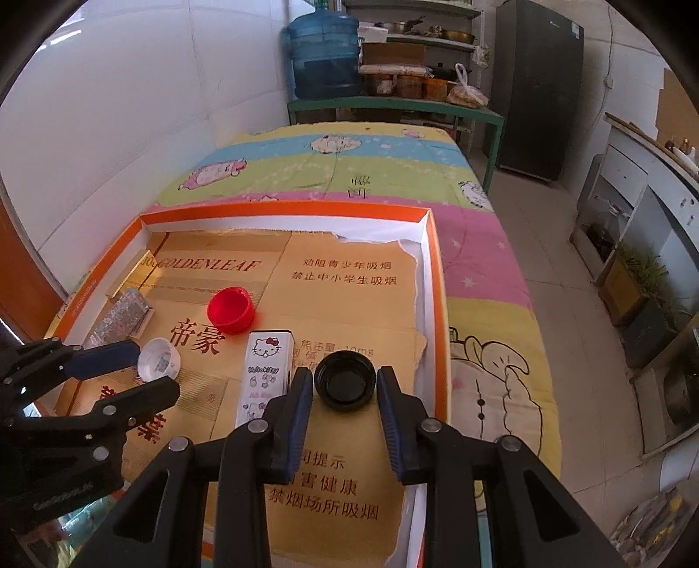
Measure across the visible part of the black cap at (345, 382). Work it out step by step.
Actual size: about 3.1 cm
Edge pixels: (345, 350), (345, 411)
Apparent size = 411 - 350 = 61 px
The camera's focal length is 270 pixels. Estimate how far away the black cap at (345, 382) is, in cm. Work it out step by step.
Depth = focal length * actual size / apparent size = 270 * 3.1 / 61 = 13.7 cm
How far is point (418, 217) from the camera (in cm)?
19.0
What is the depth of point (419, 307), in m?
0.16
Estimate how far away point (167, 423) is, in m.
0.12
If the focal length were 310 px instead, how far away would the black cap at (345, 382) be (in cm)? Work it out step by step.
Depth = focal length * actual size / apparent size = 310 * 3.1 / 61 = 15.8 cm
